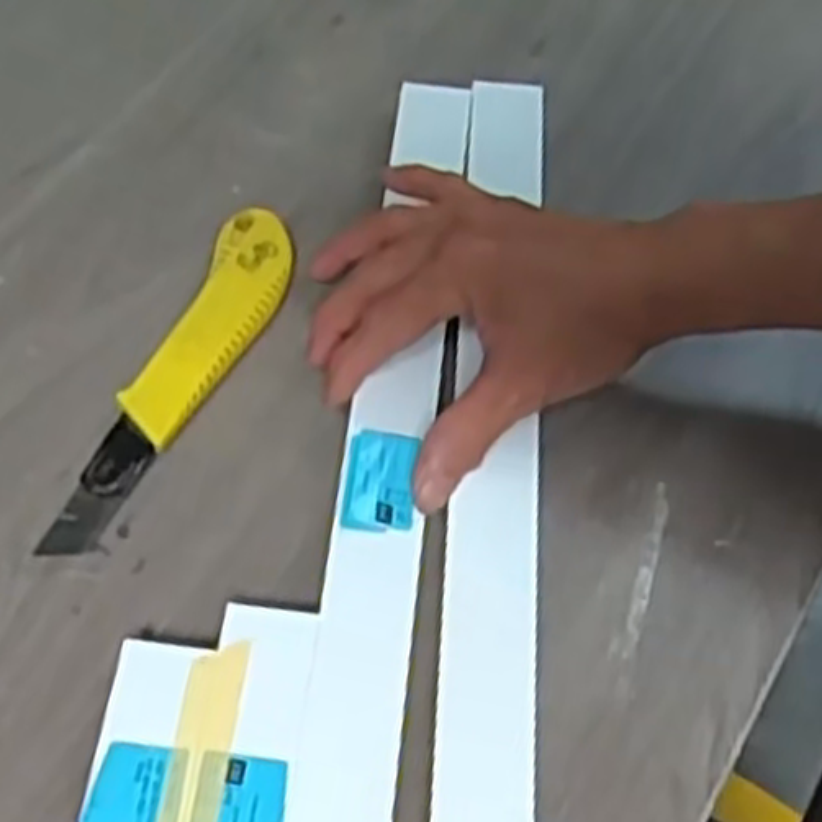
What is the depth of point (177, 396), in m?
0.496
